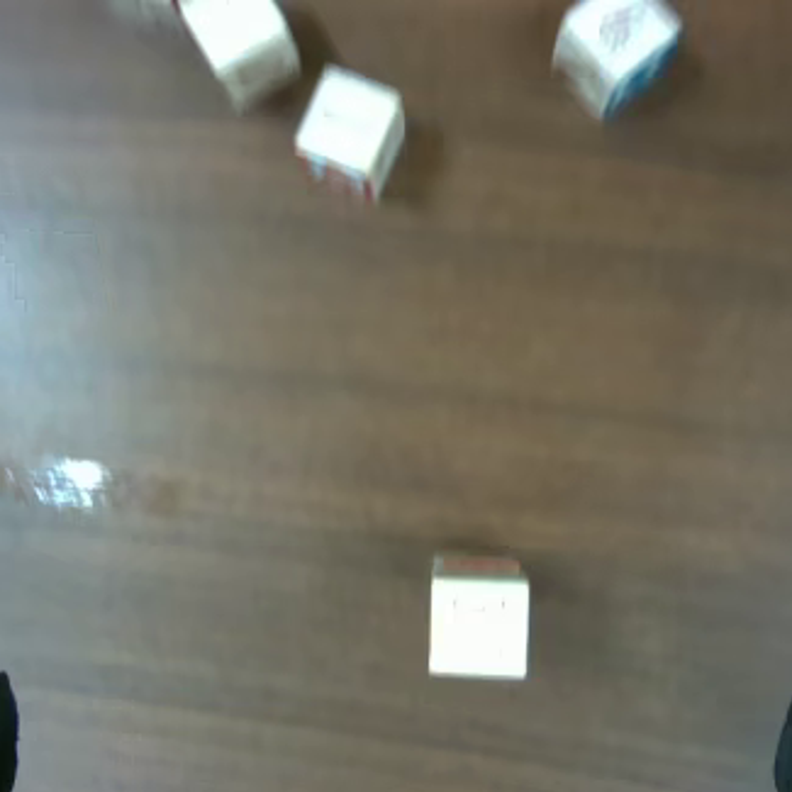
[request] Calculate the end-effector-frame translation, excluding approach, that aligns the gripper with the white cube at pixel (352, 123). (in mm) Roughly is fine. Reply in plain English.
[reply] That's 18 millimetres to the left and 56 millimetres up.
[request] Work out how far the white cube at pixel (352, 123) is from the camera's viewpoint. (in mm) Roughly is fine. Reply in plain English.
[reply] It's 282 millimetres away.
